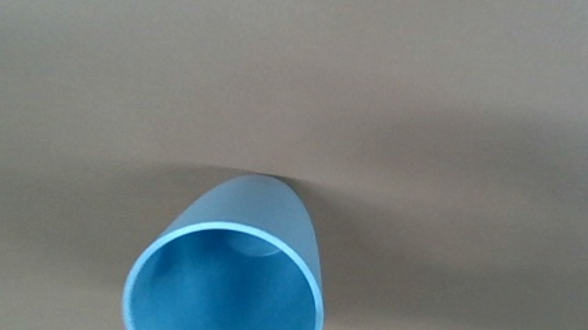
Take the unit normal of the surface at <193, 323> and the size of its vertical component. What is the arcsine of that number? 7°
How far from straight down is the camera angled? 16°
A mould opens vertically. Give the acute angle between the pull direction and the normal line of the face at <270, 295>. 82°
